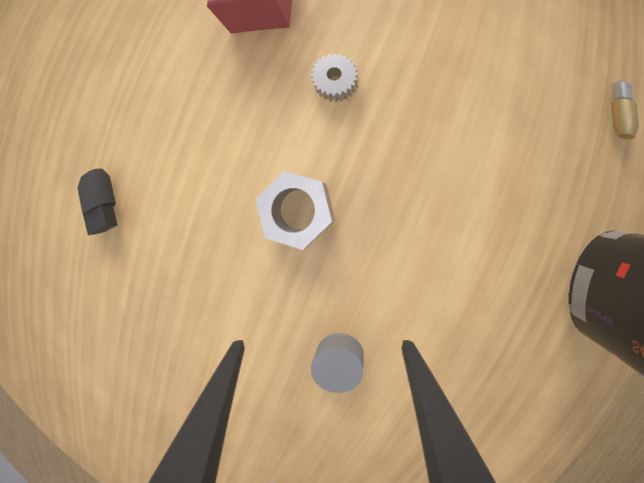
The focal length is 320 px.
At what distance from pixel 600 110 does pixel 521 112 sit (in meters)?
0.062

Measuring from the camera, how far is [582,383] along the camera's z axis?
5.83 inches

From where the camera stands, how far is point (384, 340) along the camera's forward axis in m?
0.162

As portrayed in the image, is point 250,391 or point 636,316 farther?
point 250,391

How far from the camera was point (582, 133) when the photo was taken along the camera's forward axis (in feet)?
0.436

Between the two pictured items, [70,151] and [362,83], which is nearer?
[362,83]

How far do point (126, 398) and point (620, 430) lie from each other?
2151mm

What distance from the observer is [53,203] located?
186 mm

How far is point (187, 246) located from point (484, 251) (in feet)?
0.531

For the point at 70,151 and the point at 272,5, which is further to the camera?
the point at 70,151

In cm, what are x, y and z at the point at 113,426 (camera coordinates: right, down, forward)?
(-18.3, 16.2, 20.5)

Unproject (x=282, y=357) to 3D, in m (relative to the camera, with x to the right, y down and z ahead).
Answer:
(-0.022, 0.066, 0.171)

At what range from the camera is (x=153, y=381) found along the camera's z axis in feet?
0.619

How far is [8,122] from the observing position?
0.189 m

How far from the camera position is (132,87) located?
0.543 feet

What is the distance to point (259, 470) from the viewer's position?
7.34 inches

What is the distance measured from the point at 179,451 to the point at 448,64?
0.644 feet

